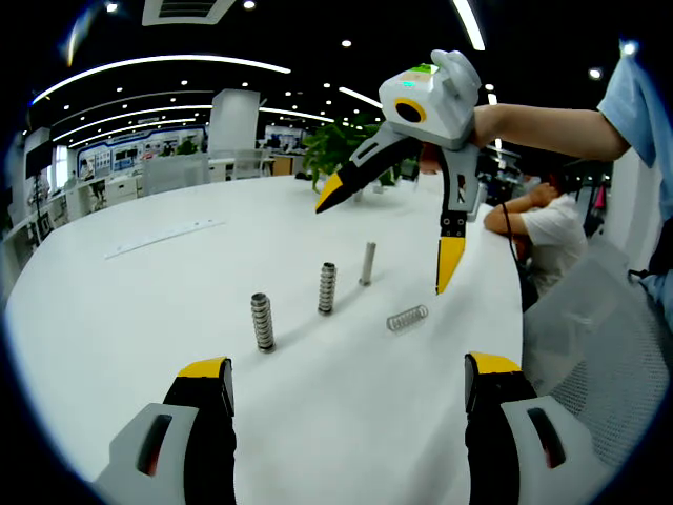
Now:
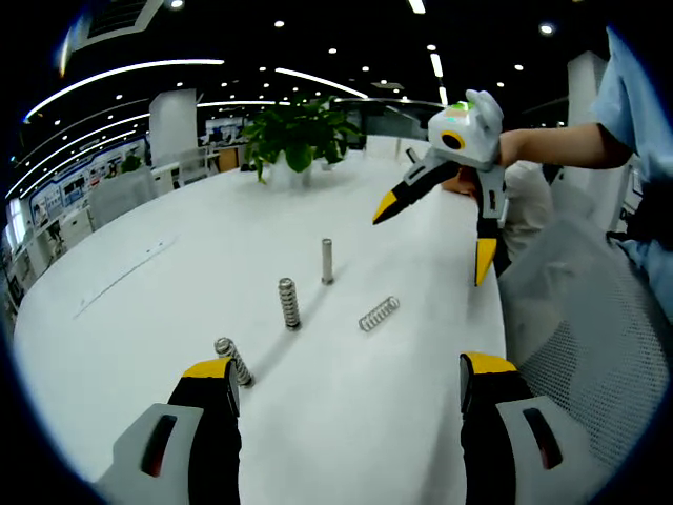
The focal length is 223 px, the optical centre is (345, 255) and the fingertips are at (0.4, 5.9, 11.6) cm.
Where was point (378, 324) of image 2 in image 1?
[405, 327]
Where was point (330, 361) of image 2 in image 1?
[354, 348]
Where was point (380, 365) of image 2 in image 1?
[399, 362]
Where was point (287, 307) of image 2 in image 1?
[324, 290]
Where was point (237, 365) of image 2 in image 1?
[265, 325]
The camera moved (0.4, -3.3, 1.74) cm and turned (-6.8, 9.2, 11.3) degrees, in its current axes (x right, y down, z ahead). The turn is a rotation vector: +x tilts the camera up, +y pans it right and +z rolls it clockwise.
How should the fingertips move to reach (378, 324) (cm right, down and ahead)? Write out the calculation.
Same point in image 1: (405, 327)
Lens distortion: small
Corrected for the turn = (405, 327) rotated by (6.8, -9.2, -11.3) degrees = (377, 288)
Disparity in y = 288 - 324 = -36 px
Pixels from centre = 288 - 255 = 33 px
Depth = (focal length · move down - pixels from centre · move ahead) / disparity = (223 · (-3.3) - 33 · 1.74) / (-36) = (-735.9 - 57.42) / (-36) = -793.32 / (-36) = 22.0 cm
Right of the camera ≈ 3.4 cm
Down from the camera ≈ 7.0 cm
Offset = (right, down, depth) - fingertips = (3.4, 7.0, 22.0) - (0.4, 5.9, 11.6) = (3.0, 1.1, 10.4) cm
Between the fingers? no
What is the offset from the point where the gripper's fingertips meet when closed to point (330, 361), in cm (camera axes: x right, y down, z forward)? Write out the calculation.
Same point in image 1: (354, 348)
Lens distortion: too large to triangulate
Depth by eye ≈ 18.8 cm
Right of the camera ≈ -1.3 cm
Down from the camera ≈ 9.7 cm
Offset = (right, down, depth) - fingertips = (-1.3, 9.7, 18.8) - (0.4, 5.9, 11.6) = (-1.7, 3.8, 7.2) cm
Between the fingers? no
